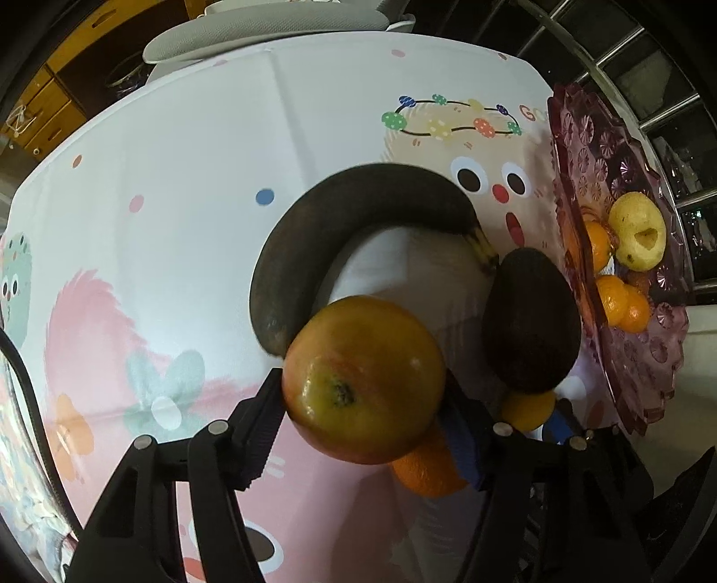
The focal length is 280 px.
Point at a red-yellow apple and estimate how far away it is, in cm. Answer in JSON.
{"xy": [362, 380], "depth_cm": 8.3}
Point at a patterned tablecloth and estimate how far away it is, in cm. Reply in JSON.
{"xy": [179, 158], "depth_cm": 13.0}
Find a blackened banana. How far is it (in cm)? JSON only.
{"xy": [340, 216], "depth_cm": 11.5}
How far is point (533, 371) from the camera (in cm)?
10.8
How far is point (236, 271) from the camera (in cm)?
13.3
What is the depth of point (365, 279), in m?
0.142
